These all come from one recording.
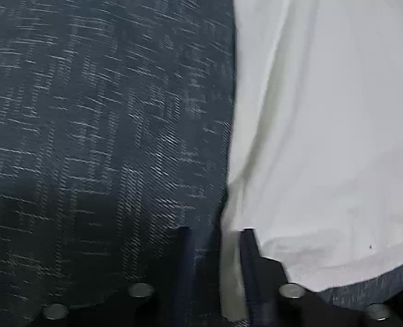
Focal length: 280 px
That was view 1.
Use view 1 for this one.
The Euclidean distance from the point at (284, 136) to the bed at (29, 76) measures 5.9 inches.
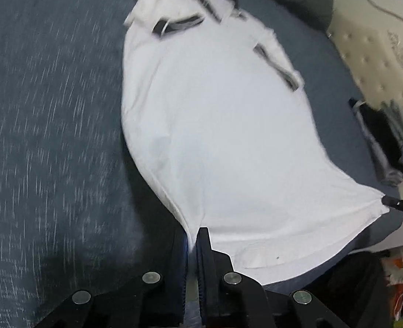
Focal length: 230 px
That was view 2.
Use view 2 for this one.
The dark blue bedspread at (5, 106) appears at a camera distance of 6.7 inches.
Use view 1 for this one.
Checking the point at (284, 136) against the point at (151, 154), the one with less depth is the point at (151, 154).
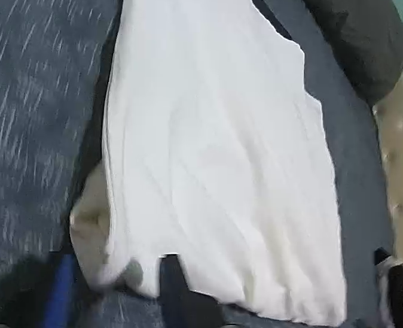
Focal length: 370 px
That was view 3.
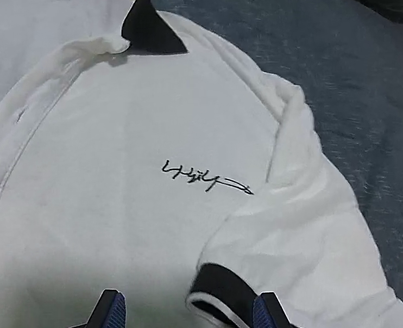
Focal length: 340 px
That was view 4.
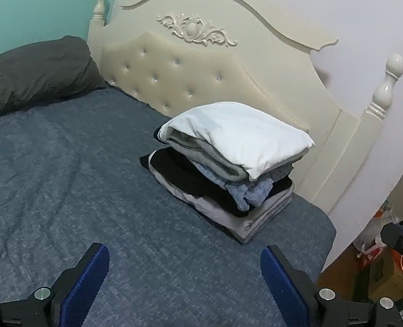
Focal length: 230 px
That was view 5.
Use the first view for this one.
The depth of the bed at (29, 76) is 4.6 inches.
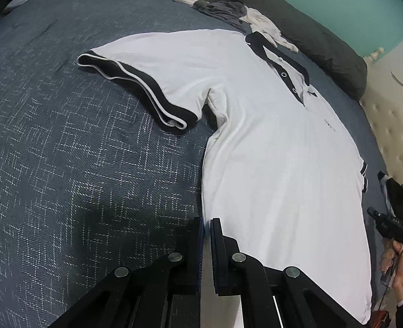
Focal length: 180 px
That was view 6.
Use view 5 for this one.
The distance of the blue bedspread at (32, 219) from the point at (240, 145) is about 18.5 inches.
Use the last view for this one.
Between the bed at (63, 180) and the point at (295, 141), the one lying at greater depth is the point at (295, 141).
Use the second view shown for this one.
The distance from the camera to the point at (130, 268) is 7.4 inches.
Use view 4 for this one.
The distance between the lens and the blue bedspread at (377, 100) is 15.7 inches.
